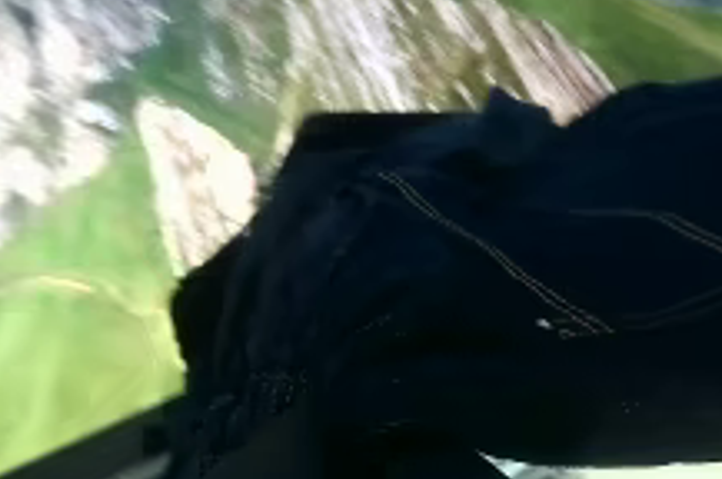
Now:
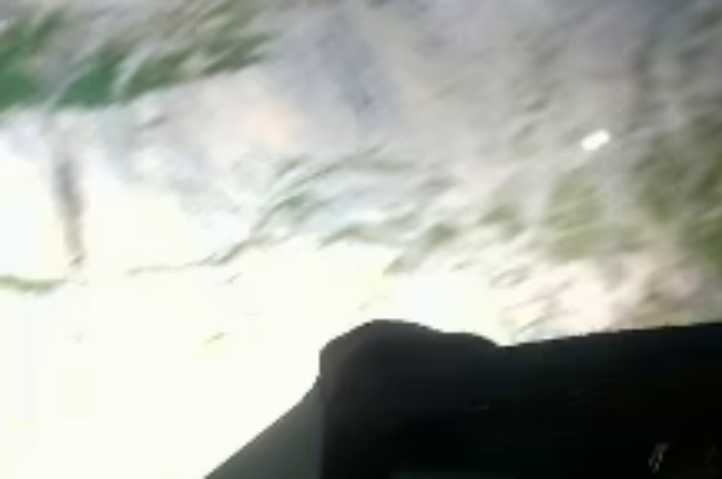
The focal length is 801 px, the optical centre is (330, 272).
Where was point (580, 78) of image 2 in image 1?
out of view
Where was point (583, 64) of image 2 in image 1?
out of view
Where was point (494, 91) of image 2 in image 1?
out of view
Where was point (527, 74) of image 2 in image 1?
out of view
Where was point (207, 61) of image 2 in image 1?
out of view
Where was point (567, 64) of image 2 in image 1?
out of view
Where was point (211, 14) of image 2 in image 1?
out of view
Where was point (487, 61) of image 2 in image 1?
out of view
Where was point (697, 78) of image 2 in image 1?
out of view
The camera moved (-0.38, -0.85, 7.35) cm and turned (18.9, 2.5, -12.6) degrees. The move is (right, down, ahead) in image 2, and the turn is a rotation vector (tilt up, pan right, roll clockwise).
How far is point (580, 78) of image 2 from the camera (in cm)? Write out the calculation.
Same point in image 1: out of view, so can't triangulate
Depth ≈ 78.2 cm
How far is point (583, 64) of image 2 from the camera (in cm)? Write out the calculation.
Same point in image 1: out of view, so can't triangulate
Depth ≈ 78.3 cm
